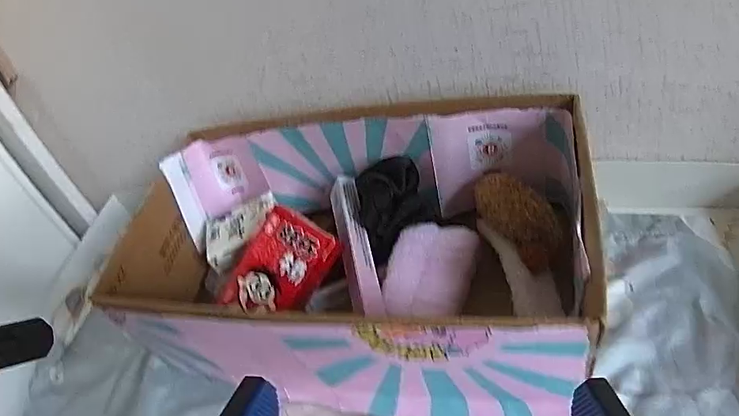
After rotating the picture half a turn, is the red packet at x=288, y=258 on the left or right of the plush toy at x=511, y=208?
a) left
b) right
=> b)
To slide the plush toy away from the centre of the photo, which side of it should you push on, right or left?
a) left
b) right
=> a)
